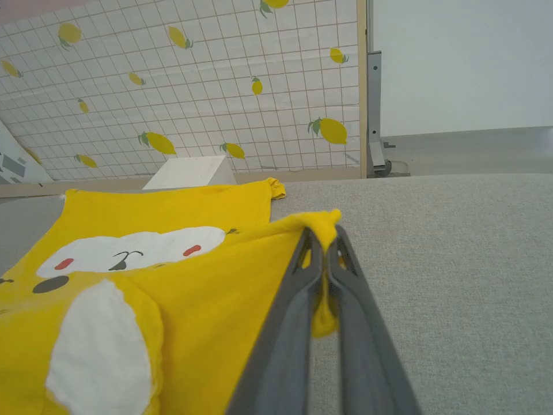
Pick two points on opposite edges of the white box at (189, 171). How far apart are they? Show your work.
Real size ≈ 24.9 cm
Edges: (154, 174), (230, 169)
Size in pixels = √((230 − 154)² + (174 − 169)²) = 76 px
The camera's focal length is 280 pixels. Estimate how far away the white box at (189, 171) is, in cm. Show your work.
Distance = focal length × real size / size in pixels = 280 × 24.9 / 76 = 91.7 cm
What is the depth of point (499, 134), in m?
0.993
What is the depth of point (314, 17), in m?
0.673
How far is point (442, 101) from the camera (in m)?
0.937
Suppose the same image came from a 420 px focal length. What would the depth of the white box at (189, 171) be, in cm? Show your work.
Distance = focal length × real size / size in pixels = 420 × 24.9 / 76 = 137.6 cm
